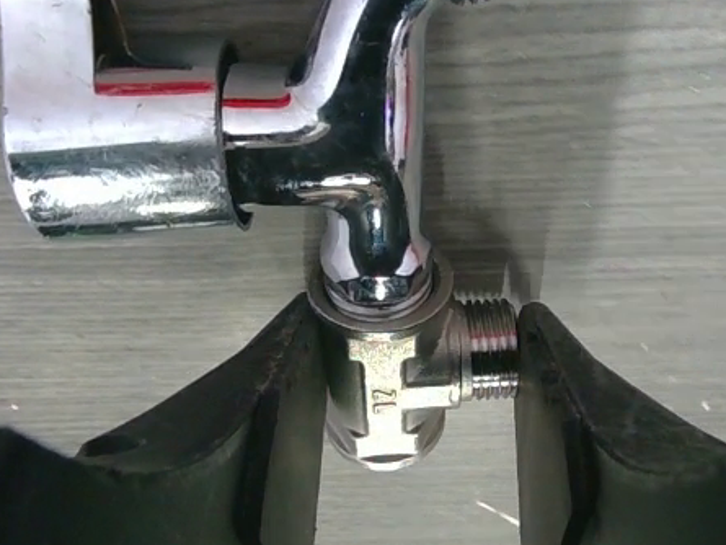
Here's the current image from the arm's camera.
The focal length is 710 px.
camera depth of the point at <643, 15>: 0.104 m
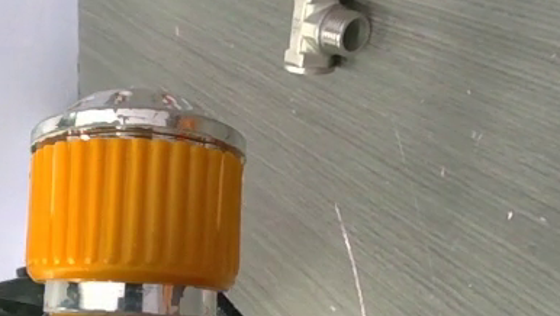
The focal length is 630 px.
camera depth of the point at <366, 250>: 0.335 m
